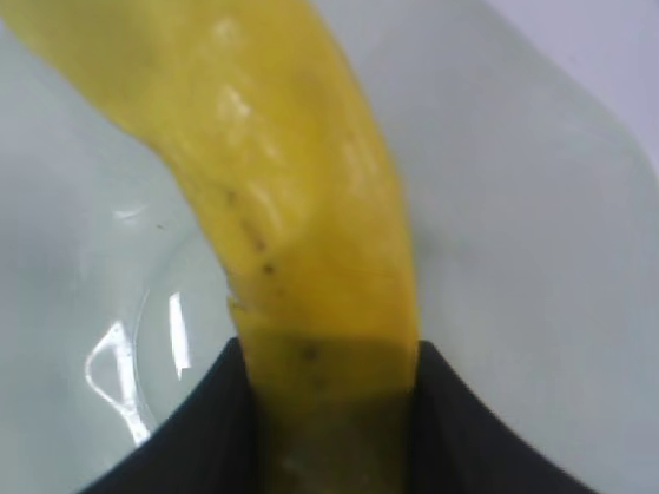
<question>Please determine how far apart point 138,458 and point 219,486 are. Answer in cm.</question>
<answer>1.1 cm.</answer>
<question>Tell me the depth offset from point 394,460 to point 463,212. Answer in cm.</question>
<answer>9.0 cm.</answer>
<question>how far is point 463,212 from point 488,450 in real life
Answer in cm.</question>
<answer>12.0 cm.</answer>
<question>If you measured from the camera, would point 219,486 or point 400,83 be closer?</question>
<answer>Point 219,486.</answer>
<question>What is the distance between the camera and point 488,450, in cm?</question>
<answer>7.9 cm.</answer>
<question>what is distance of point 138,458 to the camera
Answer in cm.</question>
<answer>7.8 cm.</answer>
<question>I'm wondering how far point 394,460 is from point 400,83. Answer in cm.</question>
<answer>12.3 cm.</answer>
